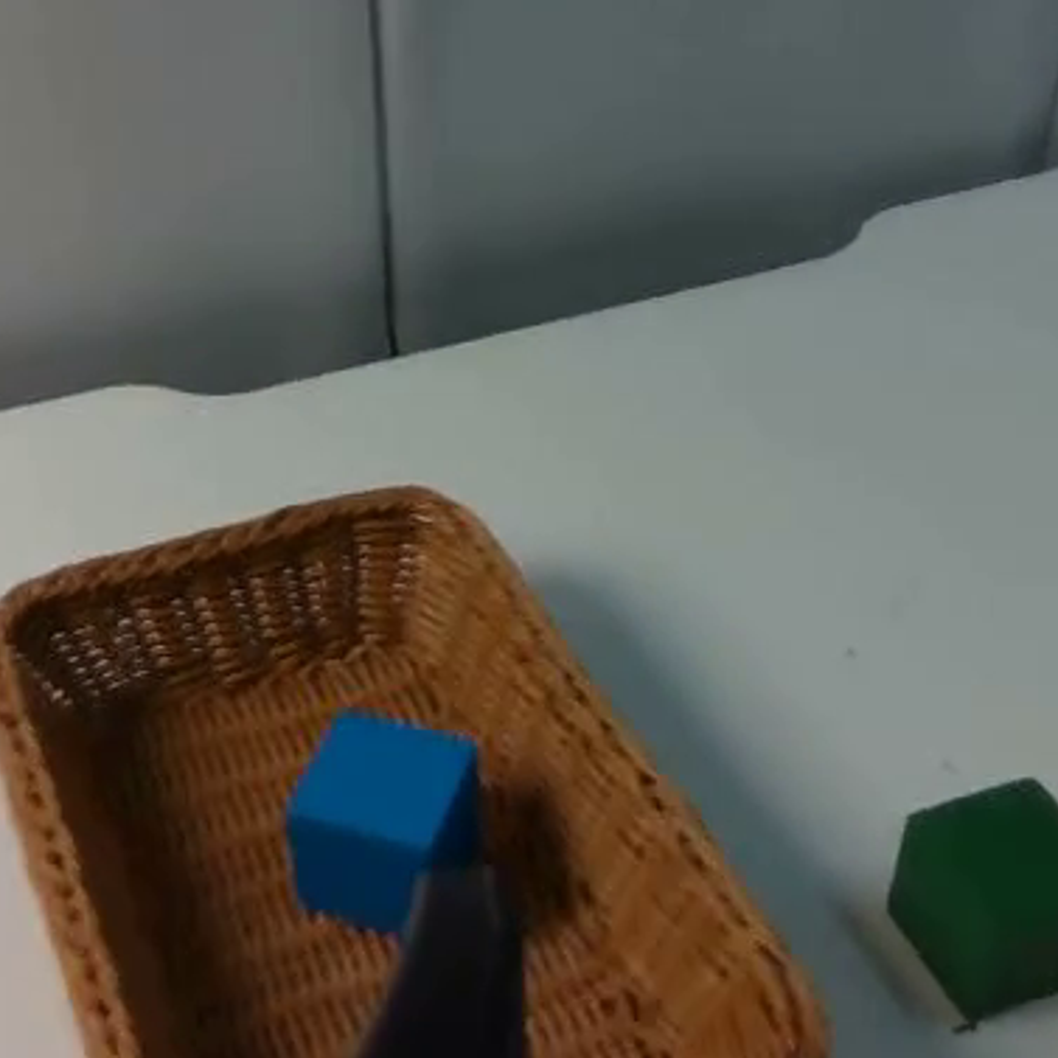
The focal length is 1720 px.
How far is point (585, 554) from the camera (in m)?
0.752
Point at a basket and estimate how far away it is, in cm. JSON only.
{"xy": [166, 683], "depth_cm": 67.5}
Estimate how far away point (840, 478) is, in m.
0.789
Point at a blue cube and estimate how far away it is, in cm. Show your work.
Position in the image: (383, 809)
Edge pixels: (362, 923), (406, 726)
Span in the image = √((406 − 362)² + (923 − 726)²) = 202 px
Actual span ≈ 6.8 cm
Distance from the camera = focal length × actual span ÷ span in the image = 1720 × 6.8 ÷ 202 = 57.9 cm
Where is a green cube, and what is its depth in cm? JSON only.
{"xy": [1008, 902], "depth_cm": 53.9}
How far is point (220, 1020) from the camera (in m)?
0.563
